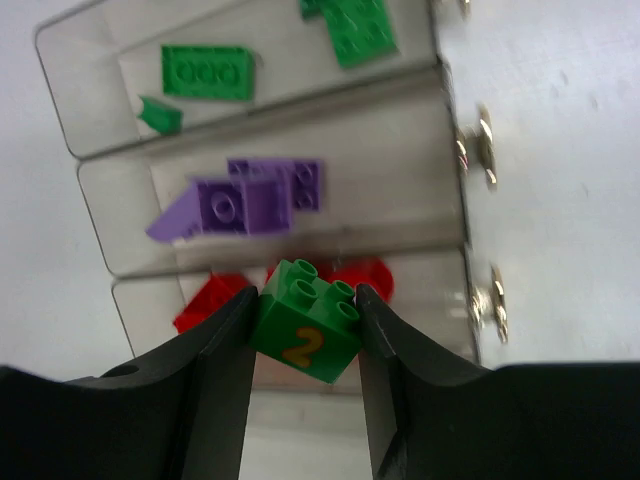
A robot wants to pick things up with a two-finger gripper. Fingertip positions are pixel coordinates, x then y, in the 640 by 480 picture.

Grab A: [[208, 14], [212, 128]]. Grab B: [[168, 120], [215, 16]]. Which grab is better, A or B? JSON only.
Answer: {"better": "A", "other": "slips"}

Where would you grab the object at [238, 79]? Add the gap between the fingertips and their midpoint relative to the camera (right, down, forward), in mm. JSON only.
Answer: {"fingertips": [[210, 28], [210, 115]], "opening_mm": 54, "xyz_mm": [-74, -113, 262]}

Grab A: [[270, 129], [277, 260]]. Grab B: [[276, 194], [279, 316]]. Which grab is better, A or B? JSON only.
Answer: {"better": "A", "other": "finger_hits_object"}

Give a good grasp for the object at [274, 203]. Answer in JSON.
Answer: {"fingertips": [[260, 150], [265, 241]]}

